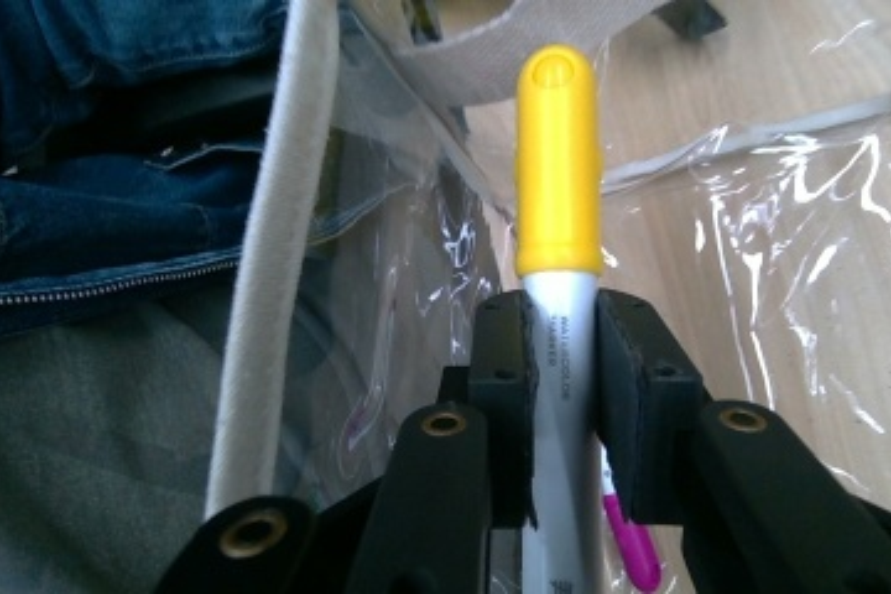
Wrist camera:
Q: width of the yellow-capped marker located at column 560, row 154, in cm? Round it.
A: 2 centimeters.
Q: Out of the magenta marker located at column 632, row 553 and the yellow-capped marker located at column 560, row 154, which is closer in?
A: The yellow-capped marker.
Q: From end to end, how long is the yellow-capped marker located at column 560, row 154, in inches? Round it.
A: 2 inches.
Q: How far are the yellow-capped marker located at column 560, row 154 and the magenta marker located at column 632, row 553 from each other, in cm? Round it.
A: 20 centimeters.
